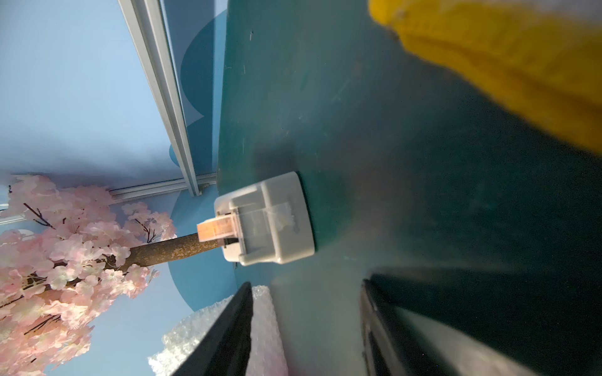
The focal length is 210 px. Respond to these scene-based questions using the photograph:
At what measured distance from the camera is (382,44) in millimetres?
66

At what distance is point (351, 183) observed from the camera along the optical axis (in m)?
0.091

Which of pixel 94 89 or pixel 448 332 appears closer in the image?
pixel 448 332

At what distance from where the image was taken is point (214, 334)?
0.067 m

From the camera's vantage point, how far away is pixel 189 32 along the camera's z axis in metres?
0.300

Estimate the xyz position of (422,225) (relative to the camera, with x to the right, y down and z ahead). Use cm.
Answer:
(3.7, 1.3, 6.3)

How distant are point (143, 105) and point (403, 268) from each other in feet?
1.679

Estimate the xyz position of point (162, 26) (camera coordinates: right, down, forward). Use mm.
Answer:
(-139, -144, 213)

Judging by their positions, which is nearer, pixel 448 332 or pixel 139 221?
pixel 448 332

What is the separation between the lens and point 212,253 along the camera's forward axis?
80.4 centimetres

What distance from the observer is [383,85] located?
6.8cm

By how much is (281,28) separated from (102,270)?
0.604 m

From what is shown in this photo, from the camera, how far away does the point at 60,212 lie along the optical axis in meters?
0.495

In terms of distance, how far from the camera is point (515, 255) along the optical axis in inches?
1.77

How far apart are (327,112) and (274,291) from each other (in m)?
0.207

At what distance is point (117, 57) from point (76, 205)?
430mm

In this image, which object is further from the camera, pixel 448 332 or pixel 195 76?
pixel 195 76
